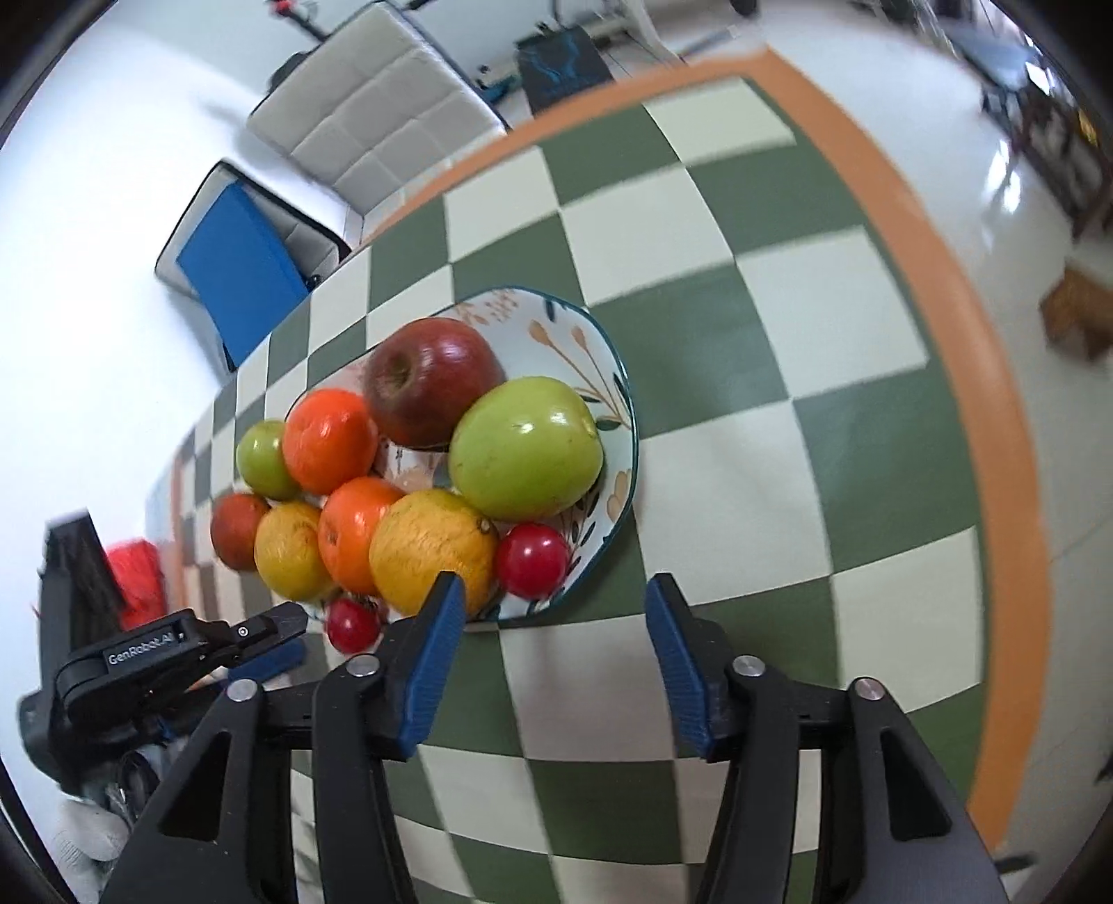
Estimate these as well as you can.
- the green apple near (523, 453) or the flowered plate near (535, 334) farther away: The flowered plate.
